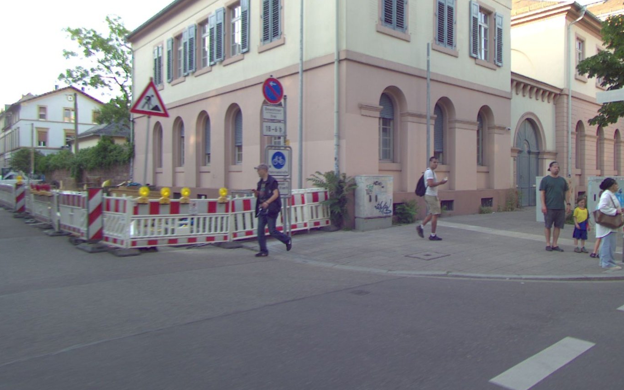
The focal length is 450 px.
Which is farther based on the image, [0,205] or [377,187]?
[0,205]

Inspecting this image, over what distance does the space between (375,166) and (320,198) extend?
203 cm

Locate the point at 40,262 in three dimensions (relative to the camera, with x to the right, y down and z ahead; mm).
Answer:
(-4693, 1117, 8085)

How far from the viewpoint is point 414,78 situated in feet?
44.5

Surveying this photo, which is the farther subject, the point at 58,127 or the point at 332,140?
the point at 58,127

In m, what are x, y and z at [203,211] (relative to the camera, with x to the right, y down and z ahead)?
(-2.28, 0.33, 9.68)

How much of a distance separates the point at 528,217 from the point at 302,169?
7851mm

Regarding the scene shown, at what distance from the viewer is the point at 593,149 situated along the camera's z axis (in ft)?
76.6

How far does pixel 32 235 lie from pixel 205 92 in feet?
27.4

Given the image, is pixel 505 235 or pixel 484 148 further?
pixel 484 148

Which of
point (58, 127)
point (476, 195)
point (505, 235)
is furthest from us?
point (58, 127)

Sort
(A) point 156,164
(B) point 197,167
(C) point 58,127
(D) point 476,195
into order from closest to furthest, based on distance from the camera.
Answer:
1. (D) point 476,195
2. (B) point 197,167
3. (A) point 156,164
4. (C) point 58,127

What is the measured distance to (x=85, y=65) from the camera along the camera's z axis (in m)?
32.3

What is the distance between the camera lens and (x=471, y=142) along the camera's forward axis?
15707 millimetres

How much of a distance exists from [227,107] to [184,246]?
8153 millimetres

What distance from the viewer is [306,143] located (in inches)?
519

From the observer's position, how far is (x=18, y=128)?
201ft

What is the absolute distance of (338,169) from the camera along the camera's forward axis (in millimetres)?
12004

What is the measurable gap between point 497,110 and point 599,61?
4.36 m

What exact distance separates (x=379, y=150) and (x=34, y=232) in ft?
32.2

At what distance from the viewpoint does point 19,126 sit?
6076 cm

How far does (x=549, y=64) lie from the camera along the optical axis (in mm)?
21597

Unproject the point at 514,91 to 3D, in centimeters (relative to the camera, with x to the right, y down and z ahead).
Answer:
(822, -406, 1775)
